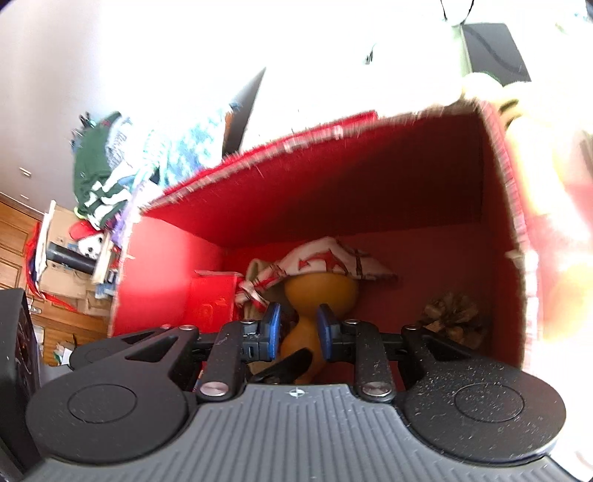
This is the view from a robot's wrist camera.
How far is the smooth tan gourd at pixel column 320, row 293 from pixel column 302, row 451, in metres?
approx 0.155 m

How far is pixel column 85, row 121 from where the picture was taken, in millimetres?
Maybe 630 mm.

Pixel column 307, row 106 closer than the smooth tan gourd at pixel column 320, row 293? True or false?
false

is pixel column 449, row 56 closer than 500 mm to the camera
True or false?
true

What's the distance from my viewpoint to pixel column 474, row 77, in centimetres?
I'd say 14.2 cm.

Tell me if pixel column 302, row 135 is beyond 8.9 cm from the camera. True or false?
true

